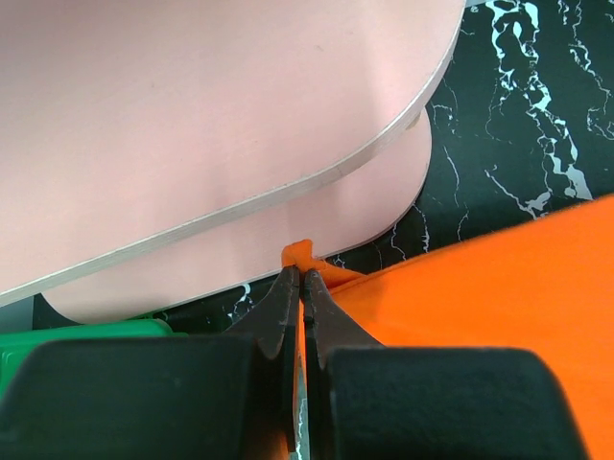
Compare the surface at (x=514, y=310) with the surface at (x=63, y=138): which one is closer to the camera? Answer in a sentence.
Comparing the surface at (x=514, y=310) with the surface at (x=63, y=138), the nearer to the camera is the surface at (x=63, y=138).
What depth does the camera see the surface at (x=1, y=190) at? Answer in a sentence.
Relative to the camera, the surface at (x=1, y=190) sits at a depth of 16.7 centimetres.
More than 52 centimetres between the camera and the surface at (x=28, y=345)?
No.
Order the surface at (x=244, y=375) and the surface at (x=284, y=348) by distance to the camera: which is closest? Answer in a sentence.
Between the surface at (x=244, y=375) and the surface at (x=284, y=348), the one closer to the camera is the surface at (x=244, y=375).
camera to the surface at (x=106, y=28) distance pls
Answer in a sentence.
In camera coordinates, the surface at (x=106, y=28) has a depth of 17.0 centimetres.
What is the Euclidean distance between the surface at (x=106, y=28) and the surface at (x=284, y=348)? Answer in a sentence.
The direct distance between the surface at (x=106, y=28) and the surface at (x=284, y=348) works out to 17.5 centimetres.
